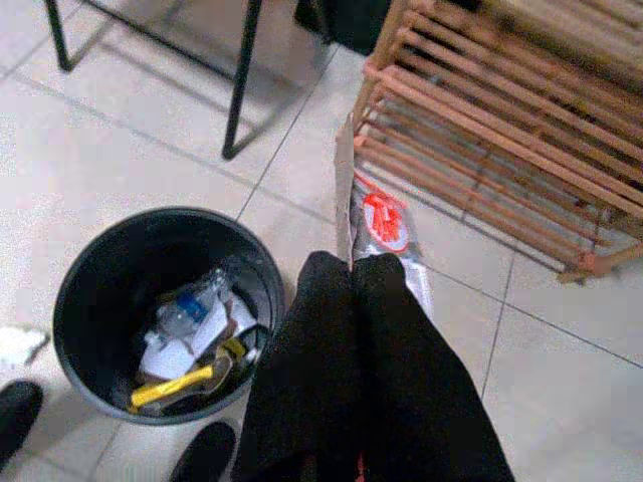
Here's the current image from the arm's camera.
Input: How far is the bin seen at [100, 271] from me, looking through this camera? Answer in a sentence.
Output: The camera sees the bin seen at [100, 271] at a depth of 51.0 centimeters.
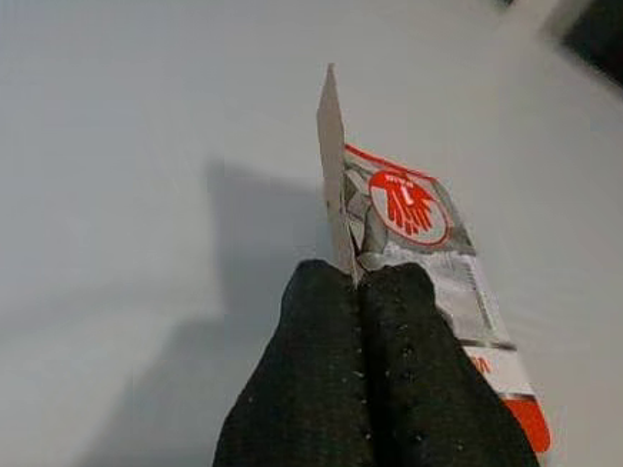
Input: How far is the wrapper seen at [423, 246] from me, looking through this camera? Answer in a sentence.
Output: The camera sees the wrapper seen at [423, 246] at a depth of 15.5 centimeters.
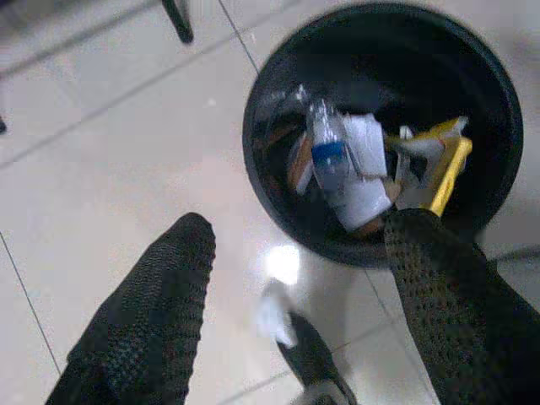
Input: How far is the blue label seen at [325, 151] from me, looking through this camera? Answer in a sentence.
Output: The camera sees the blue label seen at [325, 151] at a depth of 48.2 centimeters.
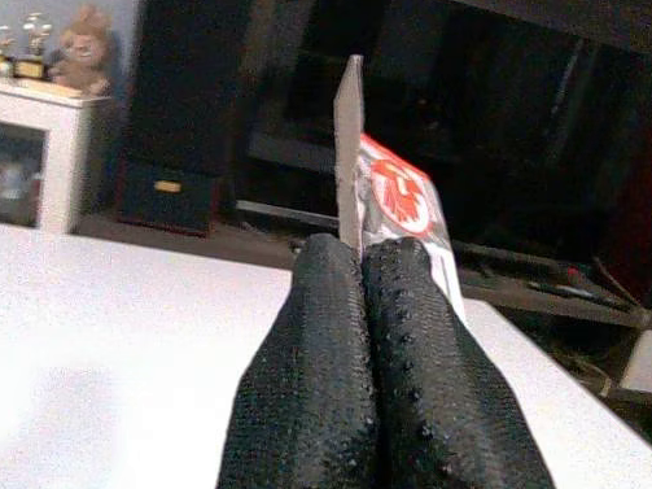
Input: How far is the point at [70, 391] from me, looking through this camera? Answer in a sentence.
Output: The camera sees the point at [70, 391] at a depth of 48.2 centimeters.
